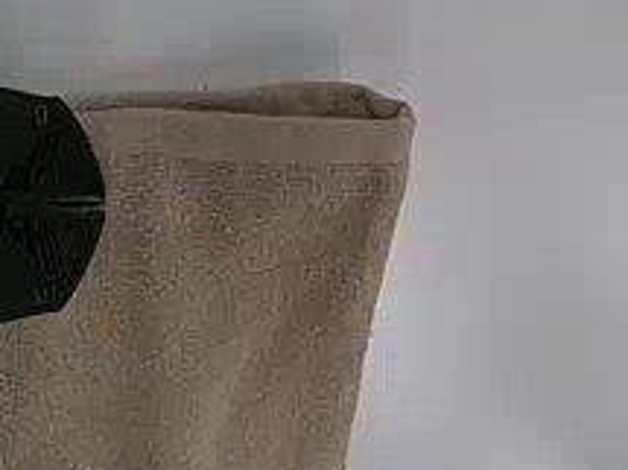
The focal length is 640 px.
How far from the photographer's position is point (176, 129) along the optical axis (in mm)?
237

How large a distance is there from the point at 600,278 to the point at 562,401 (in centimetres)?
11.1

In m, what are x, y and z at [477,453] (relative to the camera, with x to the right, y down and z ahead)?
(0.119, 0.159, 0.467)

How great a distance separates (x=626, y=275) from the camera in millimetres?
461

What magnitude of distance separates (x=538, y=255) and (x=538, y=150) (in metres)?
0.077

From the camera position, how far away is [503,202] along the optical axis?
35.8 centimetres

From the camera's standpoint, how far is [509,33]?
30.4 cm

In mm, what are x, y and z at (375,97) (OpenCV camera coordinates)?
(26, -59, 267)

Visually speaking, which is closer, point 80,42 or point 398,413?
point 80,42

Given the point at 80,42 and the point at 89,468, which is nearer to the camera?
the point at 80,42

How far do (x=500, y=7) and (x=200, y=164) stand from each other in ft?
0.535

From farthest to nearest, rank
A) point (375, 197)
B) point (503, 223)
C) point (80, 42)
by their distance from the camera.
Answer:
point (503, 223) → point (375, 197) → point (80, 42)

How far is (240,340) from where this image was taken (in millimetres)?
293

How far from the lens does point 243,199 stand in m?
0.262

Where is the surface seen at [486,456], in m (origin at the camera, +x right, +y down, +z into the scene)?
(0.127, 0.164, 0.474)

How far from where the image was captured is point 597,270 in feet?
1.434

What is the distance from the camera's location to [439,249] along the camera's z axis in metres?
0.352

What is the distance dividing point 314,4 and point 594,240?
270mm

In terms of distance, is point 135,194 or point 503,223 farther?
point 503,223

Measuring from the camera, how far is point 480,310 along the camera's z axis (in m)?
0.395

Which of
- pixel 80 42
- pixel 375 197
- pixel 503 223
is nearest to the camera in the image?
pixel 80 42

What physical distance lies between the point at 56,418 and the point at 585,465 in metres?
0.479

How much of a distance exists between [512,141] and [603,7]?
84 millimetres
